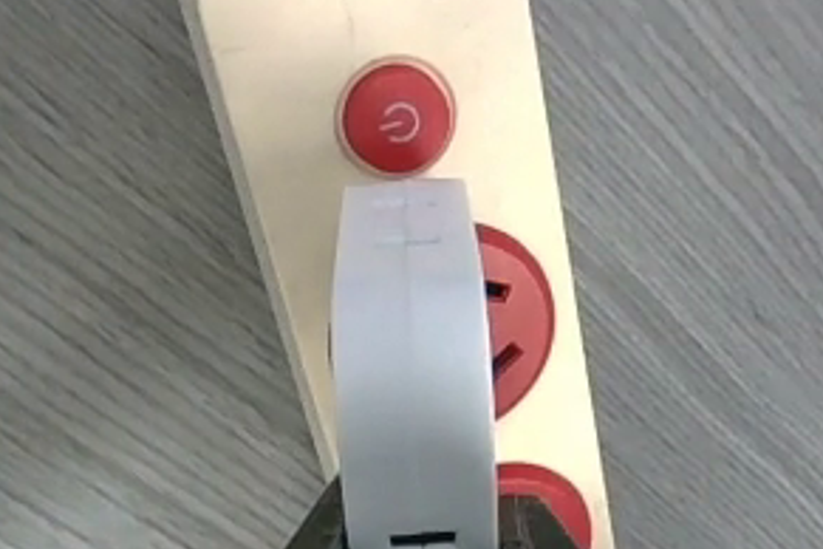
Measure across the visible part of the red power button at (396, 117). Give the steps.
True size ≈ 1.7 cm
Opposite edges: (340, 117), (453, 117)
Apparent size = 453 - 340 = 113 px
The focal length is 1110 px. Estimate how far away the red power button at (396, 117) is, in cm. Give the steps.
Depth = focal length * true size / apparent size = 1110 * 1.7 / 113 = 16.7 cm
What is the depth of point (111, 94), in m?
0.188
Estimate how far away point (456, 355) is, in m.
0.118
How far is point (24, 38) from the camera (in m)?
0.180
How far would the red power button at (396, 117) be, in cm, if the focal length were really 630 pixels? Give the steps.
Depth = focal length * true size / apparent size = 630 * 1.7 / 113 = 9.5 cm
